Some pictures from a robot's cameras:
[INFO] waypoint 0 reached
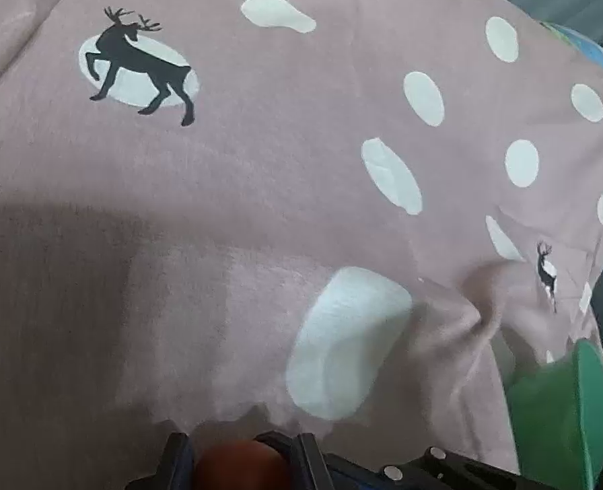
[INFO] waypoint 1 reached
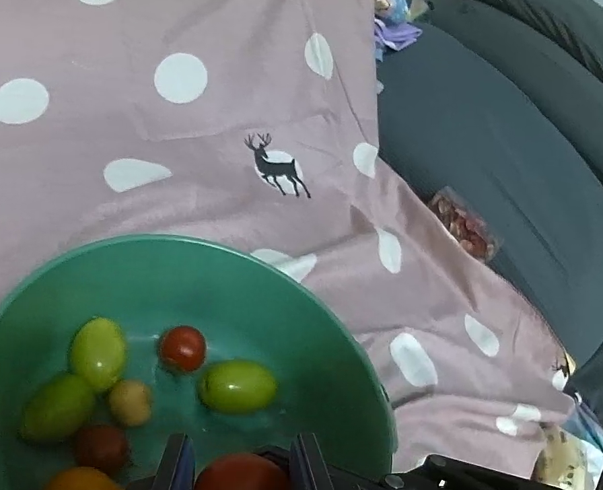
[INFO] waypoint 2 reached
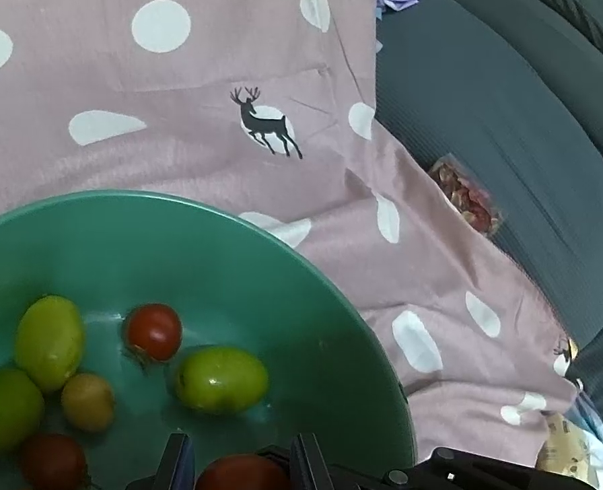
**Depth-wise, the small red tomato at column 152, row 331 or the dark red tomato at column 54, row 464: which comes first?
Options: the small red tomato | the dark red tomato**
the dark red tomato

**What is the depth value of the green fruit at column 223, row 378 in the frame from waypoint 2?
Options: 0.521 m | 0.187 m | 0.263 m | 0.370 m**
0.187 m

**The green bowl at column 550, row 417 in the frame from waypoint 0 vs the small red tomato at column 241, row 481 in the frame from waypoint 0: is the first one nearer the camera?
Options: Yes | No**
No

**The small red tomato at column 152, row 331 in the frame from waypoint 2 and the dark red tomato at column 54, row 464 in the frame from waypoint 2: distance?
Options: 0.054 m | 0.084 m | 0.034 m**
0.084 m

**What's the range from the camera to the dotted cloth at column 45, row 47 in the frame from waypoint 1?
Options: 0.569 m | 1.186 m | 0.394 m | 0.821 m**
0.394 m

